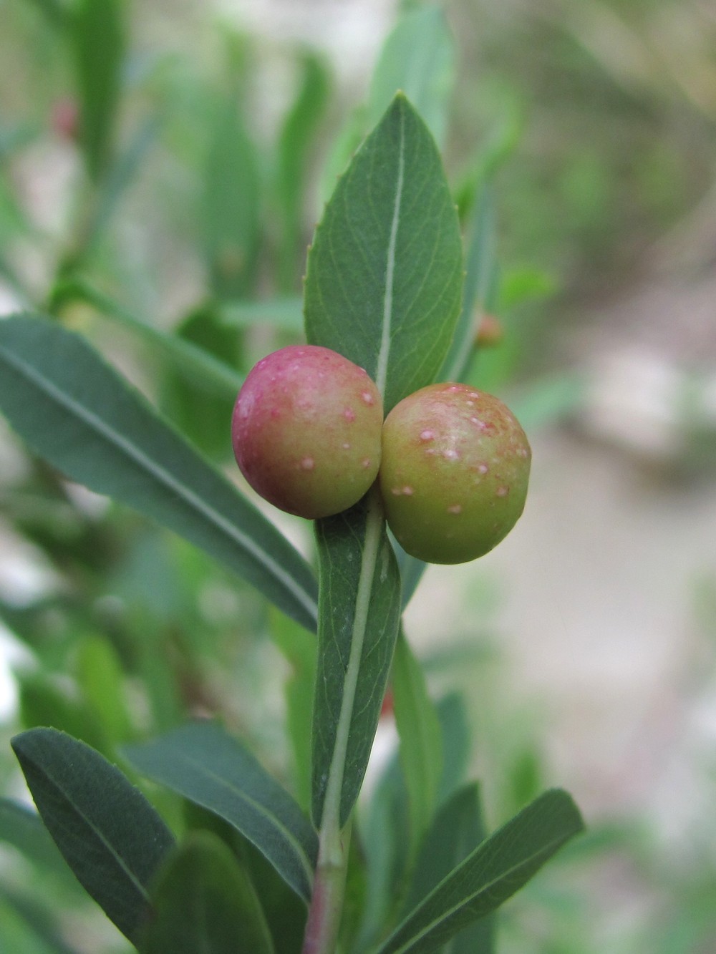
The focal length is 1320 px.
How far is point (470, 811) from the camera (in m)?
0.078
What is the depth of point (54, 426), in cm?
7.7
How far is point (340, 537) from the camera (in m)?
0.065
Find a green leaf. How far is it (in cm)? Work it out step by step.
Pixel: (465, 331)
Endpoints: (405, 603), (491, 194)
Size in pixels = √((491 - 405)² + (603 - 194)²) = 418 px
Physical size ≈ 2.7 cm
Depth = focal length × physical size / size in pixels = 1320 × 2.7 / 418 = 8.5 cm
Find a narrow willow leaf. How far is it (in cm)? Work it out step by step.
Pixel: (352, 650)
Endpoints: (338, 821), (366, 495)
Size in pixels = √((366 - 338)² + (821 - 495)²) = 327 px
Physical size ≈ 1.6 cm
Depth = focal length × physical size / size in pixels = 1320 × 1.6 / 327 = 6.5 cm
